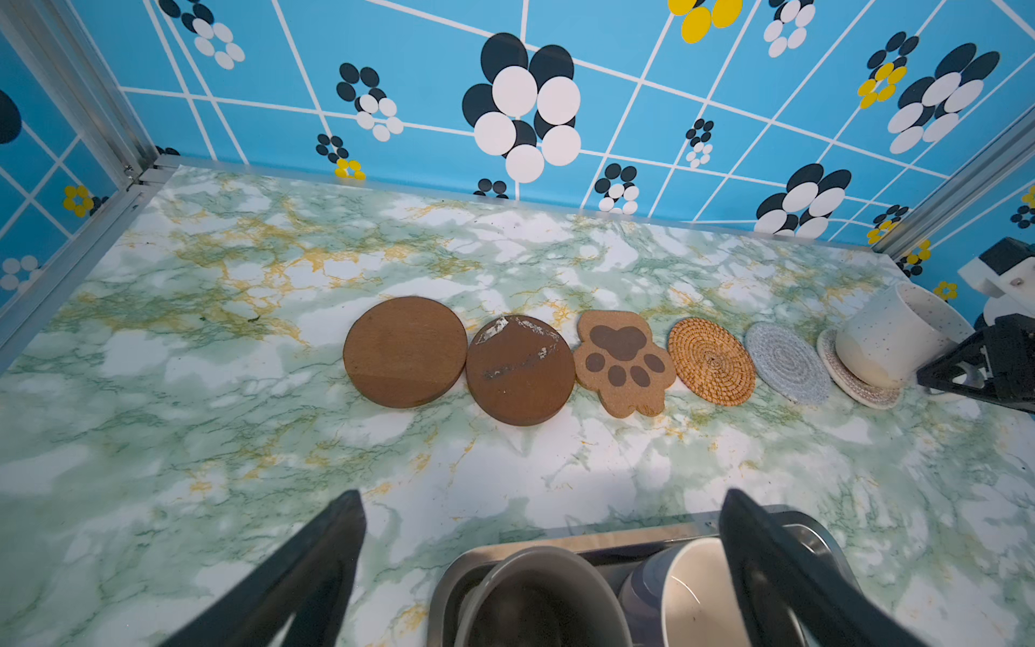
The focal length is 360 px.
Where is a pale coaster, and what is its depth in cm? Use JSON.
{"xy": [857, 386], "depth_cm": 44.4}
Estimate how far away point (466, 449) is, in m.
0.311
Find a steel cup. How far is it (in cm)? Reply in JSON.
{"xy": [532, 599], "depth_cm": 24.9}
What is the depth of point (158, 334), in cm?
31.1
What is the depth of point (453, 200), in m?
0.497
